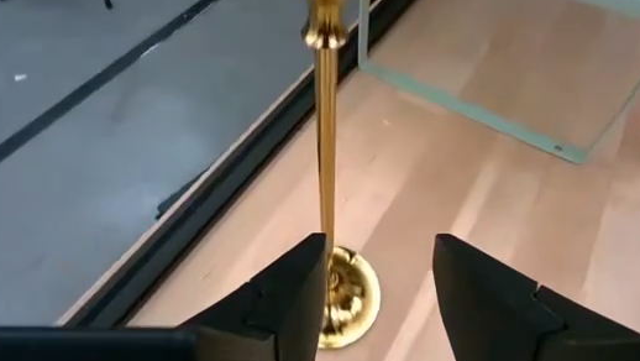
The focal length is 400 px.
further back: the point at (353,262) or the point at (11,14): The point at (11,14).
line length the point at (491,320) to the point at (353,262): 20.1 cm.
lens-to-point at (24,84) distance: 159.3 cm.
